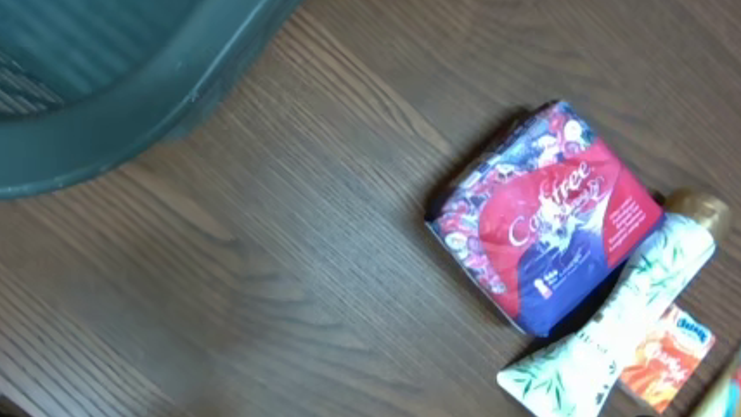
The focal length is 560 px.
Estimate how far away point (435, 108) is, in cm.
42.9
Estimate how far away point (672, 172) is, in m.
0.456
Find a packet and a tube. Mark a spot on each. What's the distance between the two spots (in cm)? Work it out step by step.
Packet: pixel (546, 215), depth ≈ 37.9 cm
Tube: pixel (561, 379), depth ≈ 40.4 cm
Offset in the image plane ≈ 11.9 cm
Depth offset = 40.4 - 37.9 = 2.5 cm
Straight-line distance = sqrt(offset in the image plane^2 + depth offset^2) = sqrt(11.9^2 + 2.5^2) = 12.2 cm
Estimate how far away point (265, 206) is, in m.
0.416
